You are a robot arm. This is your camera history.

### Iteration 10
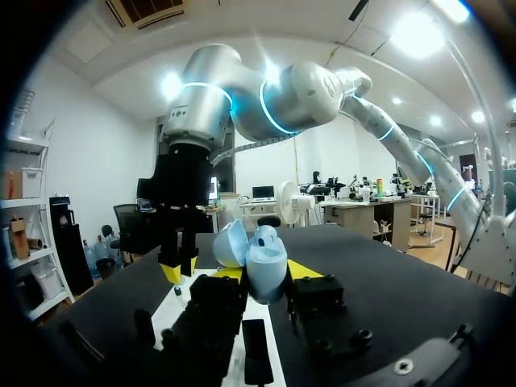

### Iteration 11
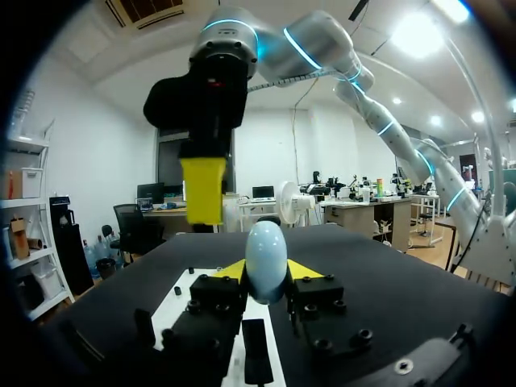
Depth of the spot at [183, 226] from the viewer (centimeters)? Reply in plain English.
220.8 cm.
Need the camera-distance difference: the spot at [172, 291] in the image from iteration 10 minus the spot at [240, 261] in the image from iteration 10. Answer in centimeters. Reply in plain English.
by 12.3 cm
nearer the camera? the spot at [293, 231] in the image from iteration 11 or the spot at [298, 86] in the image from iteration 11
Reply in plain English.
That's the spot at [293, 231] in the image from iteration 11.
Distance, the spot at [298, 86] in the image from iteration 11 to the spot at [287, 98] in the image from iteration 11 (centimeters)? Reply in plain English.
That's roughly 39.9 cm.
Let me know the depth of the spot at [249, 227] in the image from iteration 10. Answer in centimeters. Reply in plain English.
Looks like 237.6 cm.
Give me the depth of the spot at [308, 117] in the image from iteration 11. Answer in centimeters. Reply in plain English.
279.0 cm.
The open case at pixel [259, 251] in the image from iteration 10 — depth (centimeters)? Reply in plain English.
Maybe 9.6 cm.
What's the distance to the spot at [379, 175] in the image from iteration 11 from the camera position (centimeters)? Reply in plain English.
272.6 cm, roughly.
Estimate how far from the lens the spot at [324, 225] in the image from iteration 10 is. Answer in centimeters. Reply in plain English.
Roughly 68.8 cm from the viewpoint.
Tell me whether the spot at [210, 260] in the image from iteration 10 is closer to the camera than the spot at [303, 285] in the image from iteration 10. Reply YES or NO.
NO.
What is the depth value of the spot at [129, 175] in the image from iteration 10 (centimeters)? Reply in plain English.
Roughly 216.0 cm from the viewpoint.
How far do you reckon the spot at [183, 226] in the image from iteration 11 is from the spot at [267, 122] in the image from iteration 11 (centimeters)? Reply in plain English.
Around 218.1 cm, point to point.
